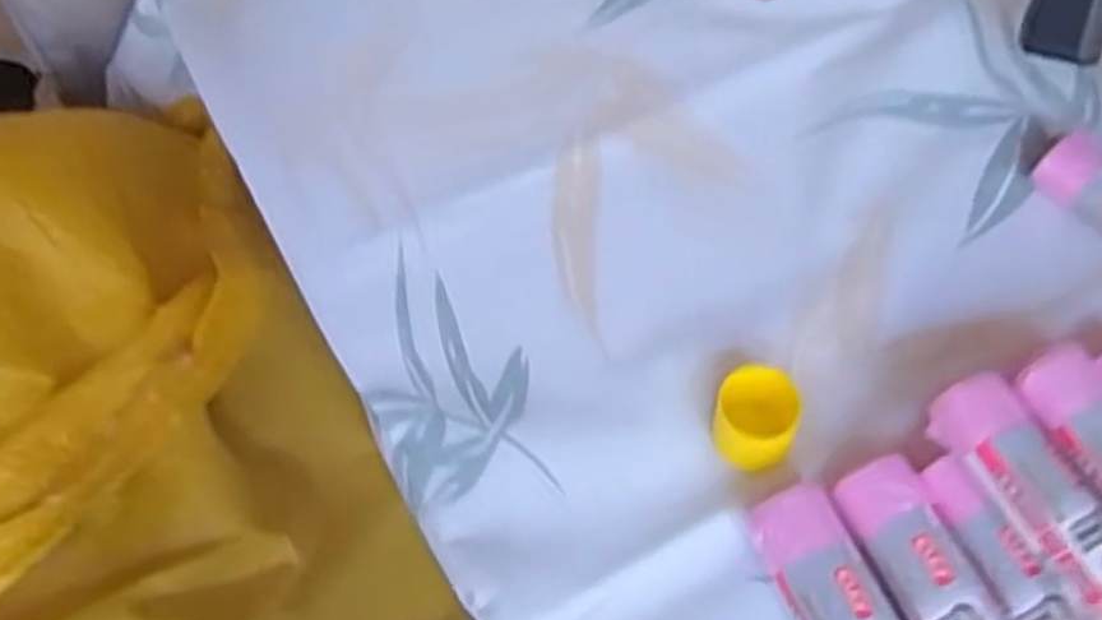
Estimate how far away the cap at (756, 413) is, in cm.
36.6
